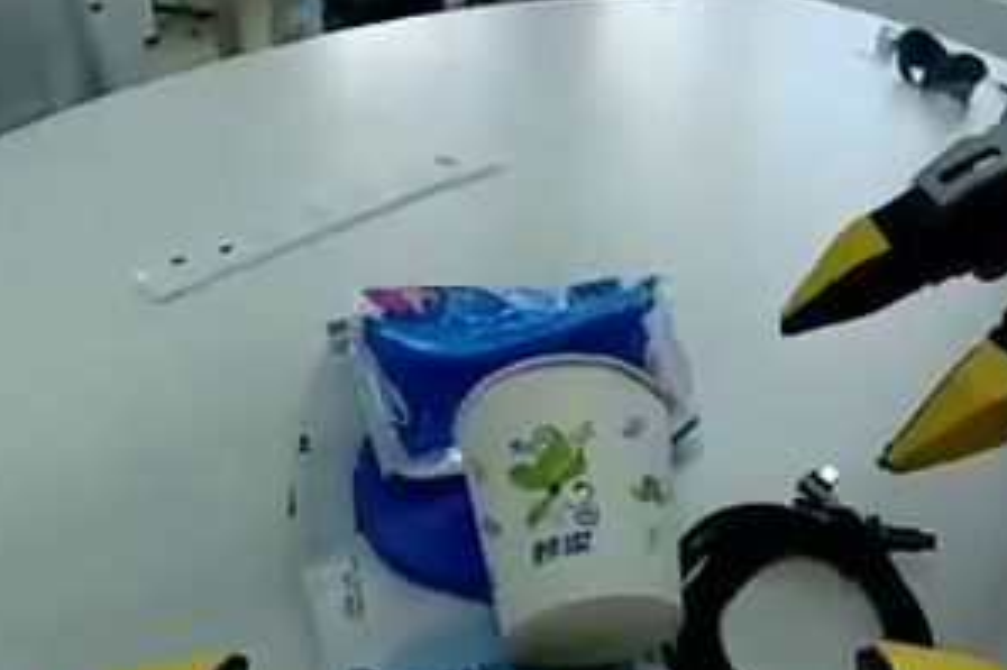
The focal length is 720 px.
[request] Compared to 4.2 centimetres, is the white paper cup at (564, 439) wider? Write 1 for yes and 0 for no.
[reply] 1
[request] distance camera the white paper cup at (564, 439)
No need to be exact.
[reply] Depth: 21 centimetres.
